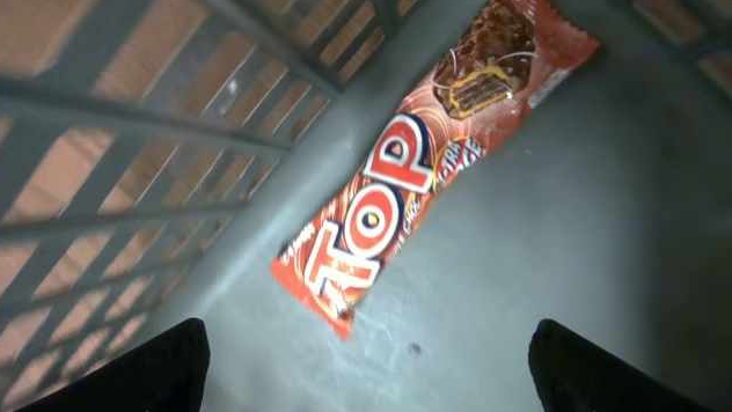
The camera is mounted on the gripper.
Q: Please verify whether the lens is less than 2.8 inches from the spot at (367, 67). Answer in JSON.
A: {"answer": false}
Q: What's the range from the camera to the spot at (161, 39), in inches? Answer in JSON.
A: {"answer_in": 3.0}
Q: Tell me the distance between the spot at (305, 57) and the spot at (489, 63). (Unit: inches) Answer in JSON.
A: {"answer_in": 3.2}
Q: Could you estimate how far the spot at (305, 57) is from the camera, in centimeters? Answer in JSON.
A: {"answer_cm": 12.4}
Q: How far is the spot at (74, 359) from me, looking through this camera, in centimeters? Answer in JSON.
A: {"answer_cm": 16.4}
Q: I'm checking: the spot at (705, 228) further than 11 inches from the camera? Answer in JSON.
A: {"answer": false}
